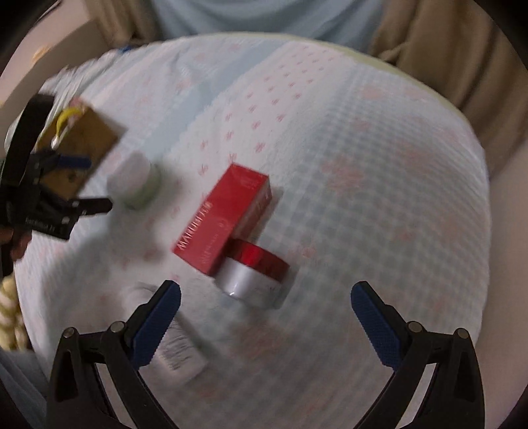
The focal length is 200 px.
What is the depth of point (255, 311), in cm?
18.0
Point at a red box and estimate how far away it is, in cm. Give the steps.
Position in the image: (237, 201)
Edges: (203, 202), (248, 234)
Size in pixels = sqrt((248 - 203)^2 + (234 - 202)^2) = 55 px
Real size: about 5.2 cm
Depth = focal length * real size / size in pixels = 200 * 5.2 / 55 = 18.9 cm
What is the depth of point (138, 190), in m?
0.207
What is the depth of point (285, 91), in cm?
29.0
